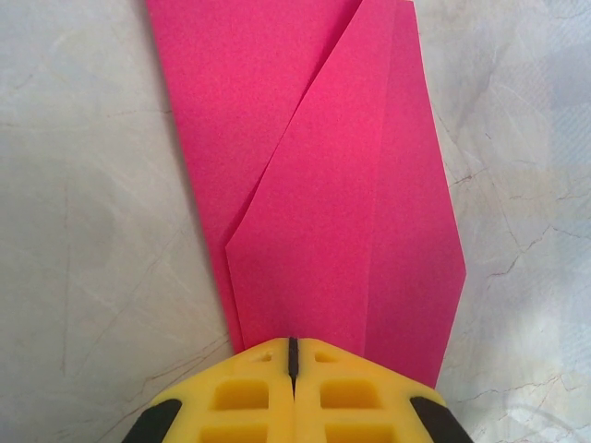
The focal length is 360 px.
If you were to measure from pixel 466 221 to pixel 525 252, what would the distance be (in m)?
0.056

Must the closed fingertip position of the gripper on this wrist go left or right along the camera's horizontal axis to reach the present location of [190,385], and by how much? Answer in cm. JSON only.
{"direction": "left", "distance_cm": 2.0}

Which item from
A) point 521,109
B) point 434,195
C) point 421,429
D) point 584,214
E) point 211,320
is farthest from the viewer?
point 584,214

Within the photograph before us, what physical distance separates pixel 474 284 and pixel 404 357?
50 millimetres

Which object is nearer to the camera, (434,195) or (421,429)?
(421,429)

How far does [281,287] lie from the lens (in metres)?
0.092

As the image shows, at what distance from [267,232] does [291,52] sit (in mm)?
47

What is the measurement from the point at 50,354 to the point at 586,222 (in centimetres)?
27.8

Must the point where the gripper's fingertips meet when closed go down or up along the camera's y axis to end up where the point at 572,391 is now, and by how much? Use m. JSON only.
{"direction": "down", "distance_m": 0.065}

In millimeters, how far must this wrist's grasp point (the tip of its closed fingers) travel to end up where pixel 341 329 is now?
18

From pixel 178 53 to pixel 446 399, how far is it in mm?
147

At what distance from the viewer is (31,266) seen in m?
0.064

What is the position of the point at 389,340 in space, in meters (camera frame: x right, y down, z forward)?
(0.032, 0.038, 0.116)

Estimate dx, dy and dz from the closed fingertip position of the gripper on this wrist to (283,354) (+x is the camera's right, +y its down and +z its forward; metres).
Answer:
(-0.002, -0.006, -0.013)

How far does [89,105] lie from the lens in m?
0.069

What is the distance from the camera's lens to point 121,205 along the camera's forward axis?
7.2 centimetres

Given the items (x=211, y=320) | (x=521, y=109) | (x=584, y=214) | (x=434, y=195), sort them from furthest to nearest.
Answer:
(x=584, y=214), (x=521, y=109), (x=434, y=195), (x=211, y=320)

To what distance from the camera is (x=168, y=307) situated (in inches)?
3.07

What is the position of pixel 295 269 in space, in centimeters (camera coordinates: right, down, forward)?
(0.1, 1.2, 9.4)

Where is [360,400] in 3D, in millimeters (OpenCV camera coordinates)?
(14, 36, 73)

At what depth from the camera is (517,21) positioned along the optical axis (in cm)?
16.7

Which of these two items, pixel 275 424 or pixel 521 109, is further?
pixel 521 109

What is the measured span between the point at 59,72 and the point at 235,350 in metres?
0.068

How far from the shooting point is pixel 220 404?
0.071 meters

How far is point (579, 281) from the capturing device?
0.713ft

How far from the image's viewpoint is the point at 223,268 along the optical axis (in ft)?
0.275

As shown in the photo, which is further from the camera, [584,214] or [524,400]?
[584,214]
